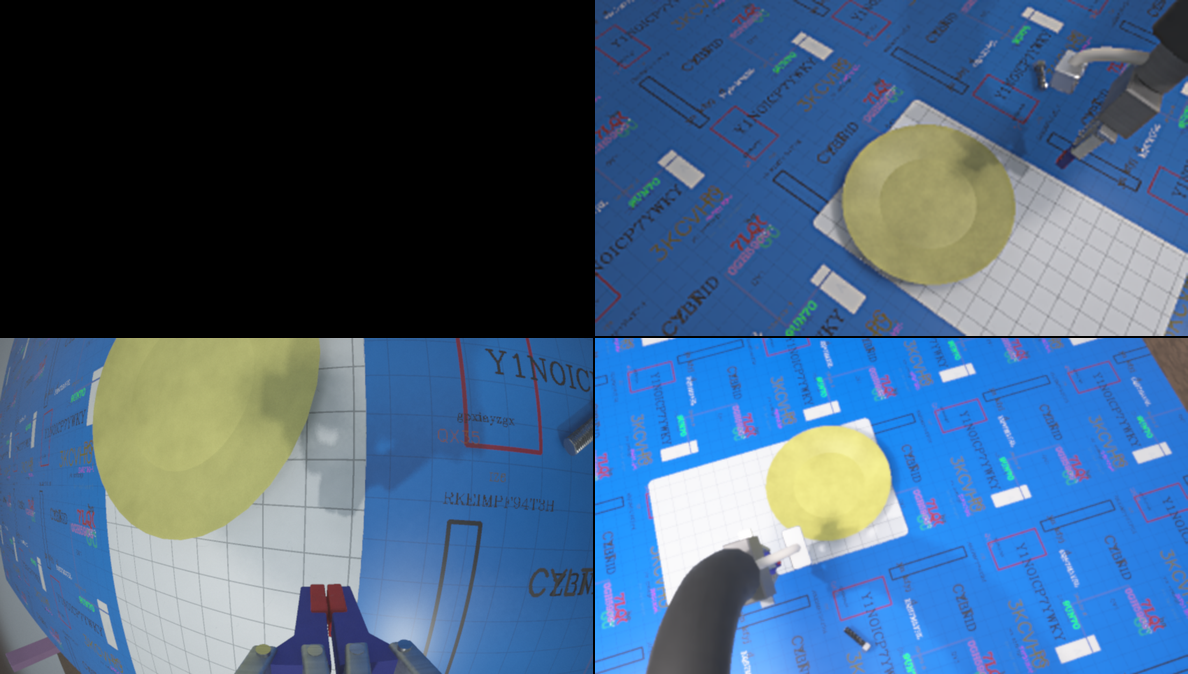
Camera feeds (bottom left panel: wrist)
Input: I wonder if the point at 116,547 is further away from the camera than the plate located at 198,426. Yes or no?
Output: Yes.
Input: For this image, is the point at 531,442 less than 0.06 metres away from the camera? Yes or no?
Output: No.
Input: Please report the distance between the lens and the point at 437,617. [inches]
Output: That's 5.8 inches.
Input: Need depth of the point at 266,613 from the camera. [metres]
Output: Approximately 0.186 metres.
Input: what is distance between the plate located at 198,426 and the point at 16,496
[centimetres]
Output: 67.0 centimetres or so.
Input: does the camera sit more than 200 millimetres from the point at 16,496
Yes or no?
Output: Yes.
